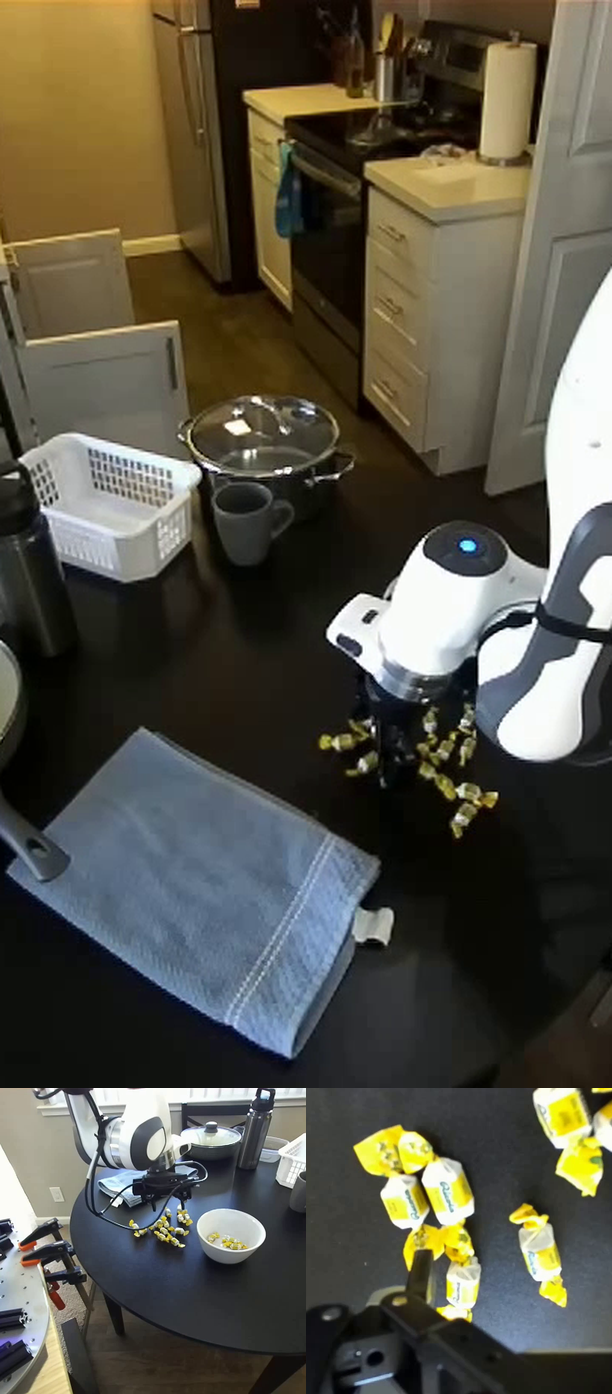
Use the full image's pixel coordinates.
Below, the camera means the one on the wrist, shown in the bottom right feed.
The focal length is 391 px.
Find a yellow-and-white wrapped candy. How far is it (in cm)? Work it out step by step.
Location: (540, 1254)
Edges: (525, 1262), (557, 1250)
Size in the image = sqrt((557 - 525)^2 + (1262 - 1250)^2) = 34 px
Physical size: about 1.5 cm
Depth = focal length * physical size / size in the image = 391 * 1.5 / 34 = 17.2 cm
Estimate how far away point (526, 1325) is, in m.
0.211
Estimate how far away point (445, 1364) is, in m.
0.088
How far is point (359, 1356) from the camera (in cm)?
11.3
